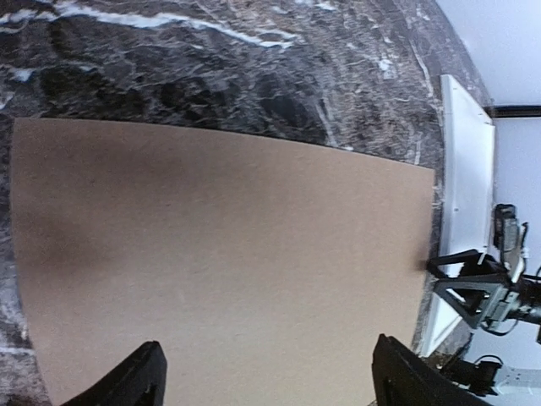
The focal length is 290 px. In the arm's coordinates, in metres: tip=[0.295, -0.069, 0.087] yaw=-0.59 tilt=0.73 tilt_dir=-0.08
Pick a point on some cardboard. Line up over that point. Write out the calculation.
Cardboard: at (262, 255)
Where the gripper would land: (187, 294)
Offset right in the image ≈ 0.051 m
Offset up in the image ≈ 0.014 m
Image right, in the arm's axes = (cos(yaw), sin(yaw)) = (cos(-0.59), sin(-0.59)) = (0.831, -0.556)
Image up, in the arm's axes = (-sin(yaw), cos(yaw)) = (0.556, 0.831)
Move = offset right × image right + offset up × image up = 0.051 × (0.831, -0.556) + 0.014 × (0.556, 0.831) = (0.050, -0.017) m
New position = tip + move = (0.295, -0.069) + (0.050, -0.017) = (0.345, -0.086) m
Length of the move = √(0.050² + (-0.017)²) = 0.053 m
Lined up already (within 0.02 m)? 0.053 ≥ 0.02, so no
